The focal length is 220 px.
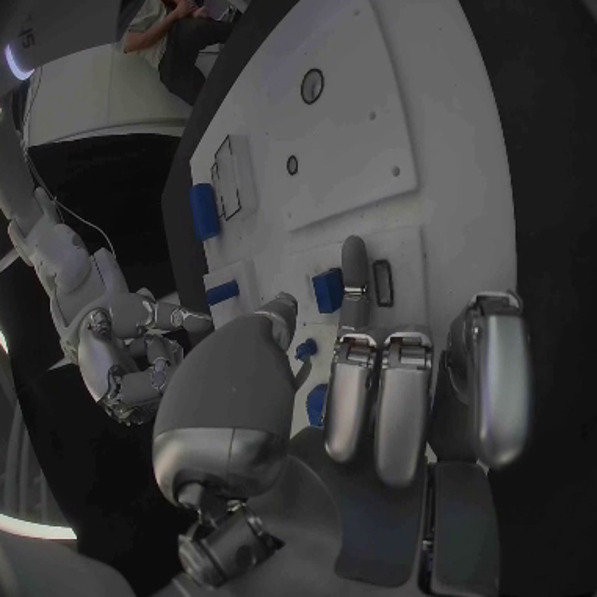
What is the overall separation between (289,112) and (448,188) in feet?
0.407

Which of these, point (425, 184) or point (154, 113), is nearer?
point (425, 184)

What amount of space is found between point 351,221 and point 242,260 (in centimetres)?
13.7

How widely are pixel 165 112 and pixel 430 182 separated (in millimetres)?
1921

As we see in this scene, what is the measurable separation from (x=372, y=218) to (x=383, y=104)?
0.056 meters

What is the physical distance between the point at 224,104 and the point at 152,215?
1.357 m

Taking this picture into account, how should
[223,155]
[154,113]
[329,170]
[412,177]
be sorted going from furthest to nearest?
1. [154,113]
2. [223,155]
3. [329,170]
4. [412,177]

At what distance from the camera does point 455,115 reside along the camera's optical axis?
0.248ft

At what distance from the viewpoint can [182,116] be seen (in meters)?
1.349

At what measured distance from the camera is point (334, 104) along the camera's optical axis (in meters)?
0.115

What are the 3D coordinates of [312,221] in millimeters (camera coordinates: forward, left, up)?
(152, -10, 45)

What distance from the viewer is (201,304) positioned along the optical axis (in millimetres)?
432

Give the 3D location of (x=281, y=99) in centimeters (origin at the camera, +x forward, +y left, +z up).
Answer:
(14.6, 1.6, 13.0)

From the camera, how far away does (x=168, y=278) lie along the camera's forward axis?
50.27 inches

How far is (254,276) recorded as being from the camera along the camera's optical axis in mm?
237

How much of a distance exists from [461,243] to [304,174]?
0.361ft

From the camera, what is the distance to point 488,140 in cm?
6.8

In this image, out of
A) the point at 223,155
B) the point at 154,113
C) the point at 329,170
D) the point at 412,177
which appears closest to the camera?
the point at 412,177

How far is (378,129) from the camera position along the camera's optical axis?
0.330ft

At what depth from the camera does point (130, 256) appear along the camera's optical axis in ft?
3.632

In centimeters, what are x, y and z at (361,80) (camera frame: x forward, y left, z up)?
(9.9, -3.5, 10.4)

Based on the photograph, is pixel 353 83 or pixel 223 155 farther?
pixel 223 155
